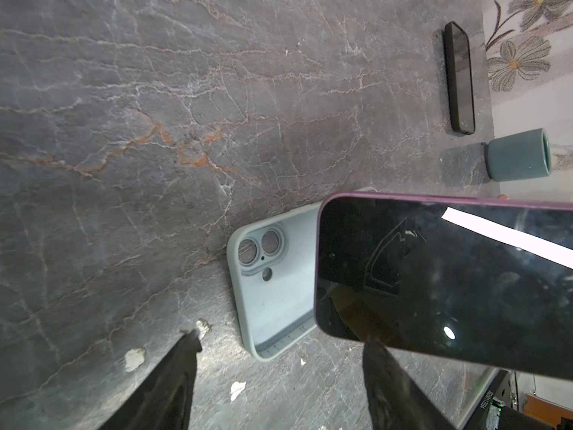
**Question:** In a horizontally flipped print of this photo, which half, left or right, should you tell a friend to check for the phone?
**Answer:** left

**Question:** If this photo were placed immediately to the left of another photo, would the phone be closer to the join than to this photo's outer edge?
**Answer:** yes

